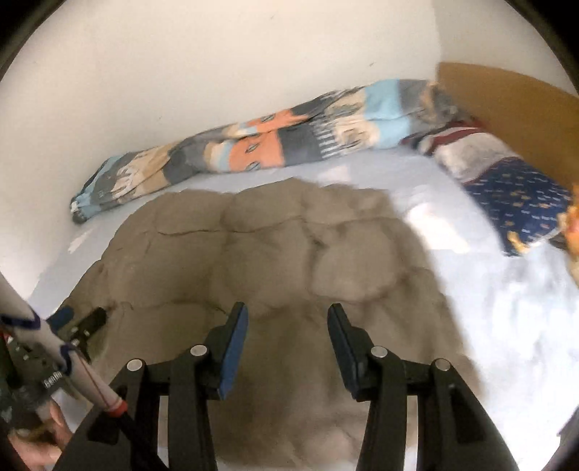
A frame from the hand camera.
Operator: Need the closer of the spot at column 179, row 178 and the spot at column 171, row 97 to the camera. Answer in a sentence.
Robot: Between the spot at column 179, row 178 and the spot at column 171, row 97, the one closer to the camera is the spot at column 179, row 178.
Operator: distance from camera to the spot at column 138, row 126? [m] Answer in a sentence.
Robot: Relative to the camera, the spot at column 138, row 126 sits at a depth of 0.926 metres.
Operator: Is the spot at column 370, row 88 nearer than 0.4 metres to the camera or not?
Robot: Nope
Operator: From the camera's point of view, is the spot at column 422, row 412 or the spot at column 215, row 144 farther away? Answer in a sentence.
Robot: Comparing the spot at column 215, row 144 with the spot at column 422, row 412, the object at greater depth is the spot at column 215, row 144.
